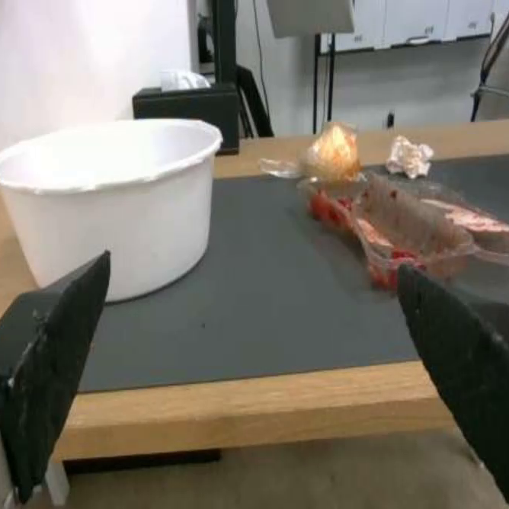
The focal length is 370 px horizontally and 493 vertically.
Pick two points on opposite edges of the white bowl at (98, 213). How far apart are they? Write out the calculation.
True size ≈ 17.7 cm
Opposite edges: (14, 226), (210, 197)
Size in pixels = √((210 - 14)² + (226 - 197)²) = 198 px
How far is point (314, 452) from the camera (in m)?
1.192
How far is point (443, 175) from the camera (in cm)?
55.1
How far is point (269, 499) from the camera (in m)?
1.085
